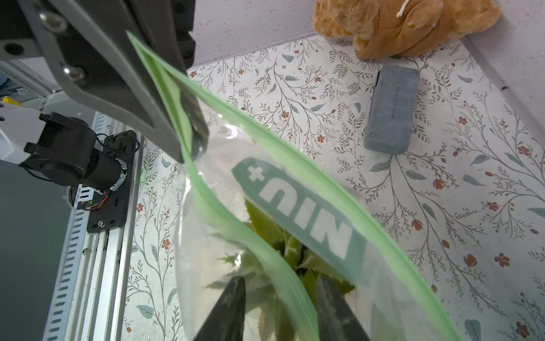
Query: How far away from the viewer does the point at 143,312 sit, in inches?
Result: approx. 13.9 inches
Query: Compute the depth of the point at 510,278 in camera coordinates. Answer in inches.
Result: approx. 11.0 inches
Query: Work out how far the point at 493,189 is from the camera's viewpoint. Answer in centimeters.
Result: approx. 32.1 centimeters
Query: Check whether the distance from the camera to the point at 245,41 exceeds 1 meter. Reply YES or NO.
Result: NO
